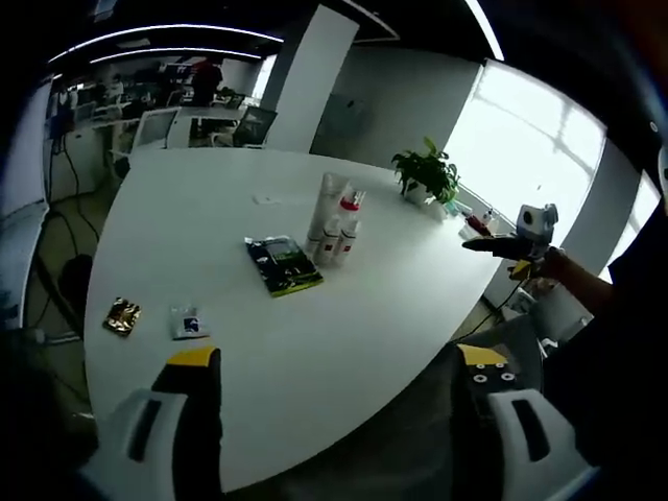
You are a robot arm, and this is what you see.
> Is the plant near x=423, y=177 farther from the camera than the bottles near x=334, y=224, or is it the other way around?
The plant
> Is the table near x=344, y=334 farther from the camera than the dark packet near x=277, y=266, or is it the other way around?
The dark packet
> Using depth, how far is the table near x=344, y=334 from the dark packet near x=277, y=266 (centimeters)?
Approximately 18.5 centimeters
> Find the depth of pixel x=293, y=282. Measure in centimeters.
Approximately 40.8 centimeters
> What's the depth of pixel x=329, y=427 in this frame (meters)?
Approximately 0.222 meters
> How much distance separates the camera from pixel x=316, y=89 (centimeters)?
Approximately 239.2 centimeters
